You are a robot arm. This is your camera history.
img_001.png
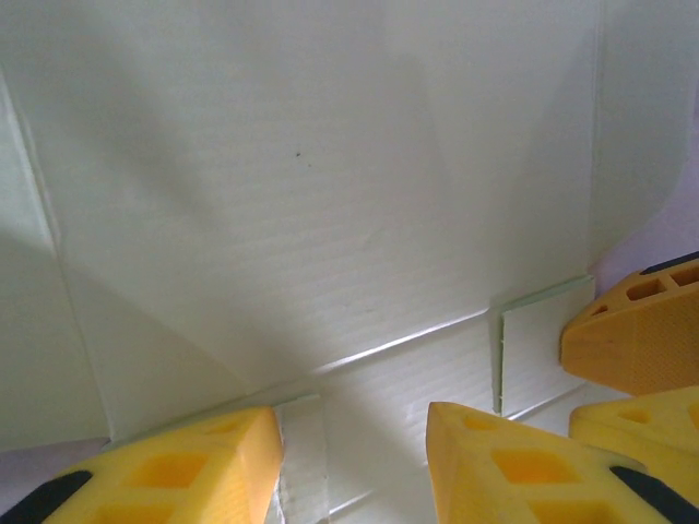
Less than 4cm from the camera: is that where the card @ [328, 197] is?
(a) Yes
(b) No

b

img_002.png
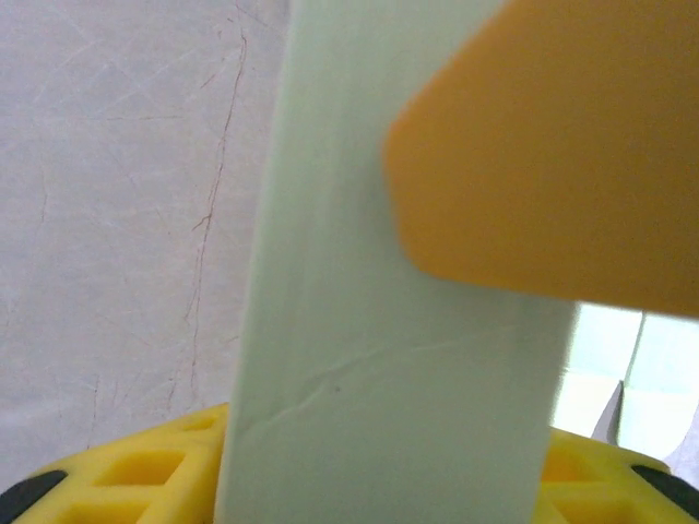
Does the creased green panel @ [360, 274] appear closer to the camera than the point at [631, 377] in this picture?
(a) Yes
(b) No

a

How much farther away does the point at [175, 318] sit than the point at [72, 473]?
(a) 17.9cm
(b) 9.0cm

b

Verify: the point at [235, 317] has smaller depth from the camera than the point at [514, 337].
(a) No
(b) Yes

a

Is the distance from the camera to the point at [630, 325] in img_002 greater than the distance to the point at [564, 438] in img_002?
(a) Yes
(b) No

a

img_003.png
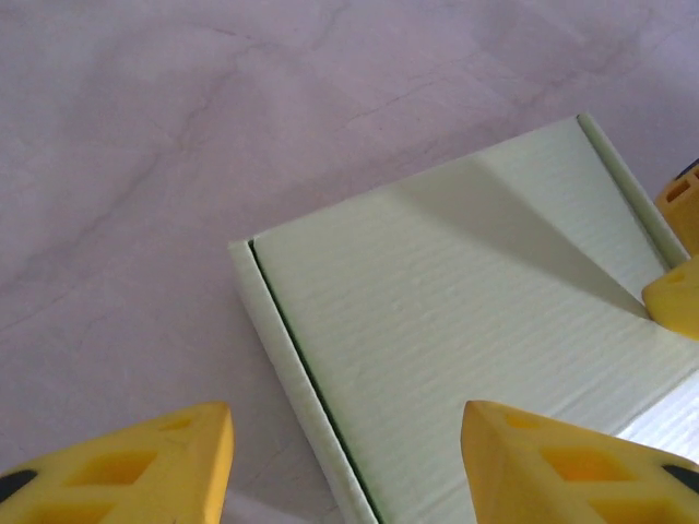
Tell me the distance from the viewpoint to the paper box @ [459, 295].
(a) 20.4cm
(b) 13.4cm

b

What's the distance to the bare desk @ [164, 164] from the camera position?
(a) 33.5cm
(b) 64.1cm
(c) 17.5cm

c

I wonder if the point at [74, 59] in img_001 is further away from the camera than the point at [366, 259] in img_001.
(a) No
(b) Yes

a

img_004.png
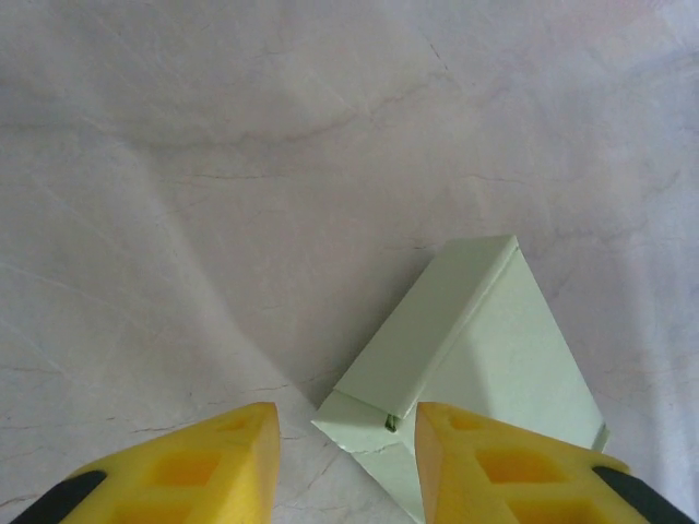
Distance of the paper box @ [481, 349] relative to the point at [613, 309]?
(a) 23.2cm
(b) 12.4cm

a

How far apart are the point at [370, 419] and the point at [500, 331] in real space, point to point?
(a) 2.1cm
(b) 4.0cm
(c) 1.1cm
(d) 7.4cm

d

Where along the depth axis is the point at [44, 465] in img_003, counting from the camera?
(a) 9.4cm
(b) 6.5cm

b

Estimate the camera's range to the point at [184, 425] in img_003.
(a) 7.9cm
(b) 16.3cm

a

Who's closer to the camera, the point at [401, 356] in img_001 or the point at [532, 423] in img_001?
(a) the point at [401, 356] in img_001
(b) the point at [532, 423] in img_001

a

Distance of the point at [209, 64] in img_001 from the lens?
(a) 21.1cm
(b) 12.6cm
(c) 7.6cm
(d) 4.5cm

c

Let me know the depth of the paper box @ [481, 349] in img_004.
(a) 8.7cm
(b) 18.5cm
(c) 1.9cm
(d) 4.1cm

b

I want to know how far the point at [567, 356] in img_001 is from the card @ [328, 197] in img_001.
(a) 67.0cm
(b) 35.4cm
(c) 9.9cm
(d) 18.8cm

c

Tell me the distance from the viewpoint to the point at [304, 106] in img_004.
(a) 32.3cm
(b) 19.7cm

b

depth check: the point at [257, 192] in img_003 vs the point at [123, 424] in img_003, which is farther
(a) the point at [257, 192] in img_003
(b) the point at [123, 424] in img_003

a

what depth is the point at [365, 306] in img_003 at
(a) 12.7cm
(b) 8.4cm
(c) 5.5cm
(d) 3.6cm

a

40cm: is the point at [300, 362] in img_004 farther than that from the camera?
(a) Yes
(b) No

b

